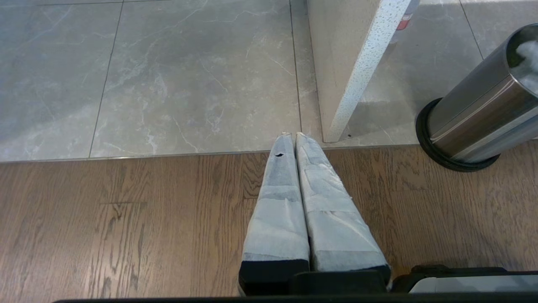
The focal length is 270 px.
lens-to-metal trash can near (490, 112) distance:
56.1 cm.
